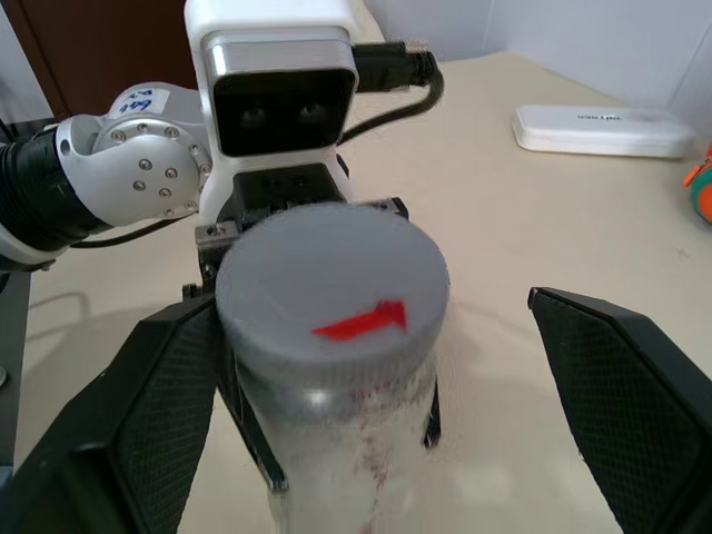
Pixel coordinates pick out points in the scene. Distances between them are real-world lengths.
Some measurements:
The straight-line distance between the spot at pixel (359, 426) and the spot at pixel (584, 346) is 4.6 centimetres.
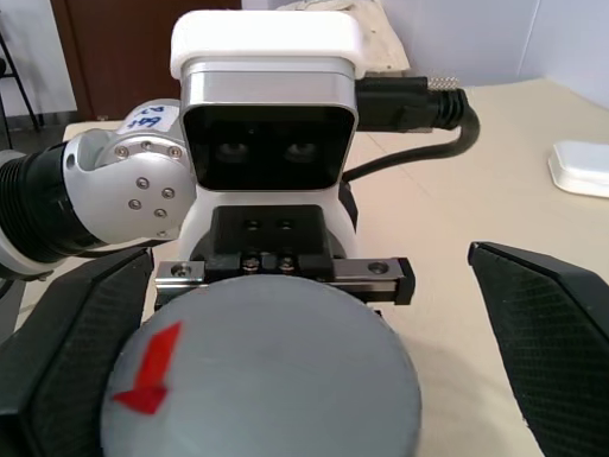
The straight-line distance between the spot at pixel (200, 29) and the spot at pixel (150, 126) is 10.7 centimetres.
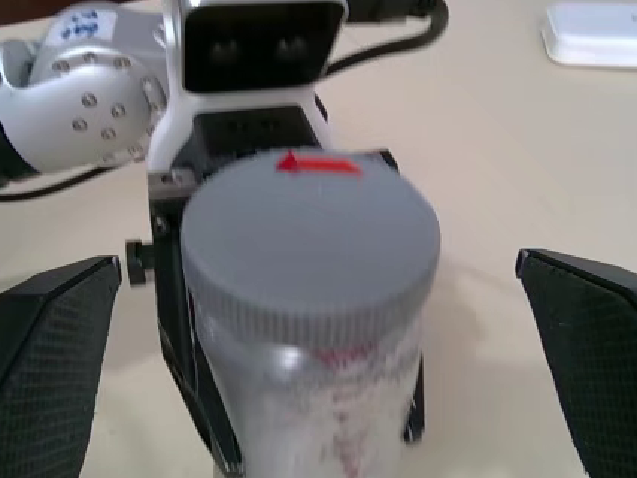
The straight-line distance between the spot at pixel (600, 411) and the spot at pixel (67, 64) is 20.6 centimetres.
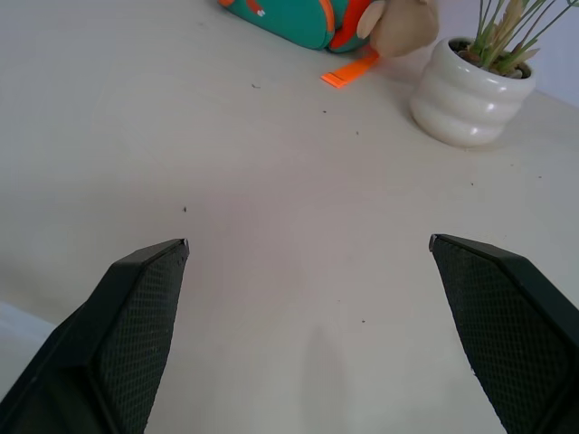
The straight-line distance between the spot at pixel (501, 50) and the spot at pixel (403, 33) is 10.8 centimetres.
